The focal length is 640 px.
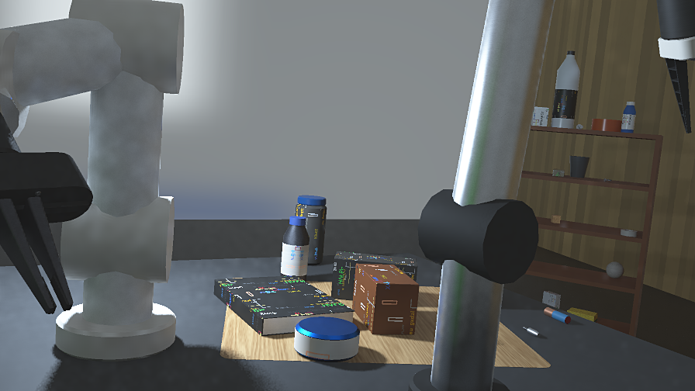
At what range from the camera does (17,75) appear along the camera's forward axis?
65.3 cm

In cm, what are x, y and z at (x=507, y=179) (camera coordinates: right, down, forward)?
(15.8, -1.6, 63.3)

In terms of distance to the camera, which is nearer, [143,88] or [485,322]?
[485,322]

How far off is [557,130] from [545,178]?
0.190m

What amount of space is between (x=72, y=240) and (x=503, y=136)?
0.497m

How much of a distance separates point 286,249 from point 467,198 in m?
0.593

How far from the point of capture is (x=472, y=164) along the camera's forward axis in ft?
2.094

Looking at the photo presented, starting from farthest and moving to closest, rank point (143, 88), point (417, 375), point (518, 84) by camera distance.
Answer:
point (143, 88), point (417, 375), point (518, 84)

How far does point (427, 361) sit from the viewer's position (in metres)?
0.839

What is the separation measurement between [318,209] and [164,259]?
58.2cm

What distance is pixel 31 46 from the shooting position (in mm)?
662

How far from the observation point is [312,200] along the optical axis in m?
1.321

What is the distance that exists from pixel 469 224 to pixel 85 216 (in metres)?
0.445

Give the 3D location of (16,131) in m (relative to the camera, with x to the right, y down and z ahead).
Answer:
(-0.347, -0.067, 0.672)

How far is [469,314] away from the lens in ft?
2.104

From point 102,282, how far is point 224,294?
0.905ft

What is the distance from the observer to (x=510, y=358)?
88.1cm

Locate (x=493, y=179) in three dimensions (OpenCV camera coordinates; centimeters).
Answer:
(14.4, -1.6, 63.0)

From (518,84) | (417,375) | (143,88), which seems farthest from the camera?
(143,88)

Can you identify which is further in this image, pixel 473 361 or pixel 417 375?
pixel 417 375

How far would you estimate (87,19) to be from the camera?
28.16 inches

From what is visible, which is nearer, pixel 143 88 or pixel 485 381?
pixel 485 381

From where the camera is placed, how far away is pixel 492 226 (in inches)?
23.91
